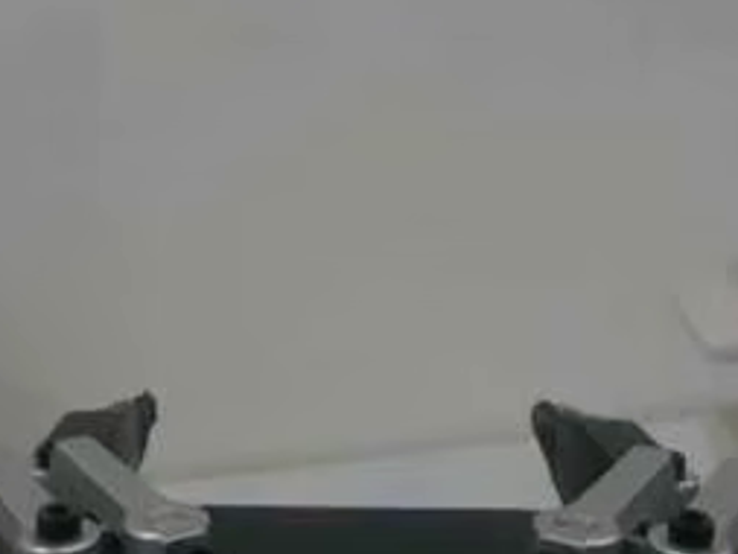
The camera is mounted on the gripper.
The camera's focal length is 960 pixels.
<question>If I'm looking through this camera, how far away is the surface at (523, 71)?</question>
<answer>about 67.7 cm</answer>
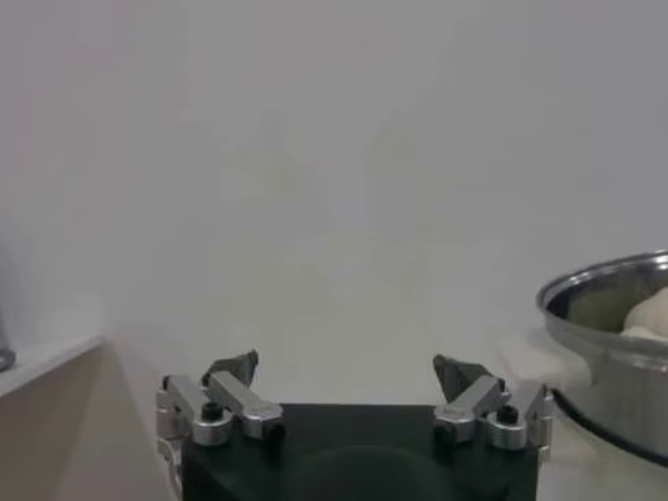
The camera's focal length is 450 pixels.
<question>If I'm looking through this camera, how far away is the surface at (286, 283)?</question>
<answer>about 69.6 cm</answer>
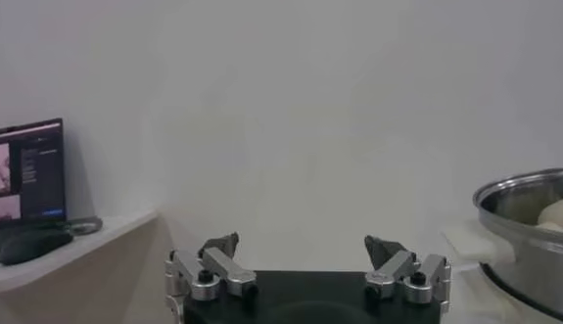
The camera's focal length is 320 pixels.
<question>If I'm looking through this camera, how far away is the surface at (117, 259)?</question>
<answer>about 81.5 cm</answer>
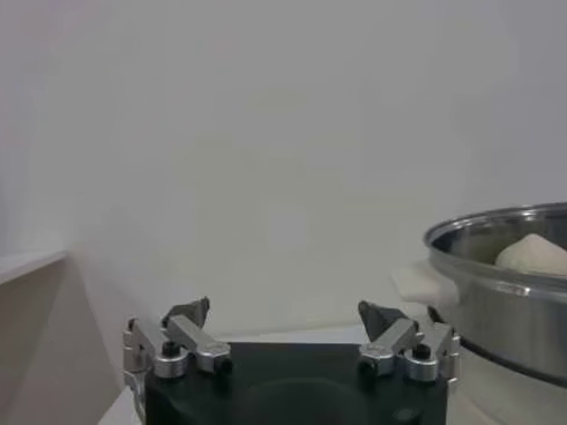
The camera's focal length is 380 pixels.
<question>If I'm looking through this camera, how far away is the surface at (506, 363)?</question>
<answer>about 27.6 cm</answer>
